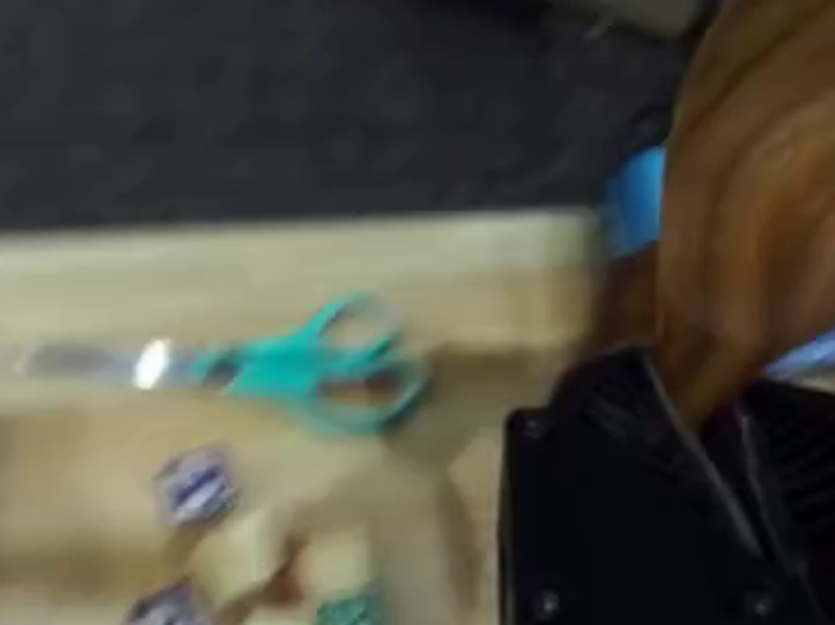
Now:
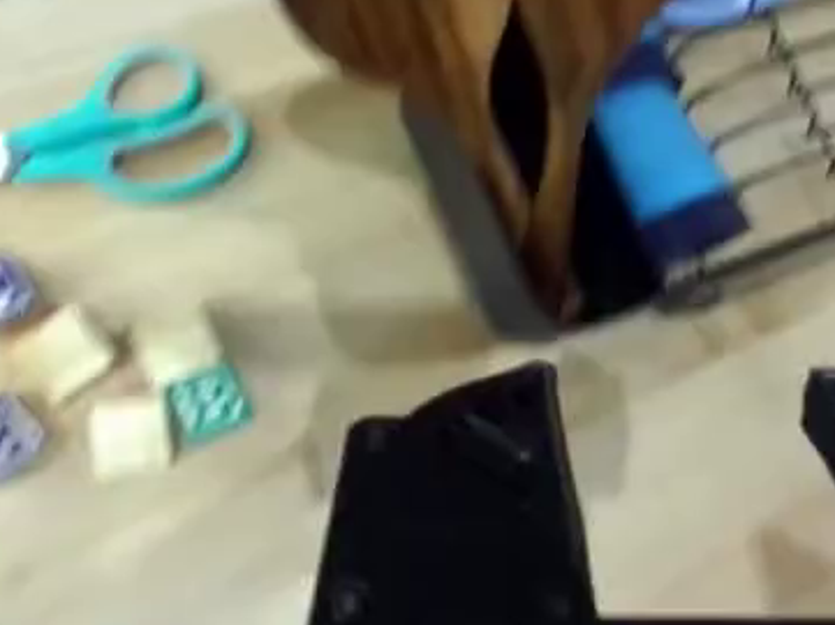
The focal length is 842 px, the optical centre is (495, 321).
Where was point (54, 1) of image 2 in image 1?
[288, 254]
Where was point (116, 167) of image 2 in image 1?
[315, 393]
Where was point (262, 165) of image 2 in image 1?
[424, 416]
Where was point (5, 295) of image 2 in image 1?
[212, 489]
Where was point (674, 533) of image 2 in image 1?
out of view
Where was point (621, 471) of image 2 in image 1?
out of view
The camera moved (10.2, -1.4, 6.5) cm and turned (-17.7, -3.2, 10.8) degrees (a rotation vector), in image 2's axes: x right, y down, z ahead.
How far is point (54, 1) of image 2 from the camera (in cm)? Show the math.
In image 1: (288, 254)
Lens distortion: small
Without the rotation = (288, 254) rotated by (17.7, 3.2, -10.8) degrees = (290, 20)
Shift in x = 290 - 54 = 236 px
Pixels from centre = 290 - 495 = -205 px
Depth = (focal length × move right - pixels from centre × move ahead) / shift = (842 × 10.2 - (-205) × 6.5) / 236 = (8588.4 - (-1332.5)) / 236 = 9920.9 / 236 = 42.0 cm
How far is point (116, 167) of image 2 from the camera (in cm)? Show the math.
In image 1: (315, 393)
Lens distortion: small
Without the rotation = (315, 393) rotated by (17.7, 3.2, -10.8) degrees = (353, 160)
Shift in x = 353 - 116 = 237 px
Pixels from centre = 353 - 495 = -142 px
Depth = (focal length × move right - pixels from centre × move ahead) / shift = (842 × 10.2 - (-142) × 6.5) / 237 = (8588.4 - (-923)) / 237 = 9511.4 / 237 = 40.1 cm
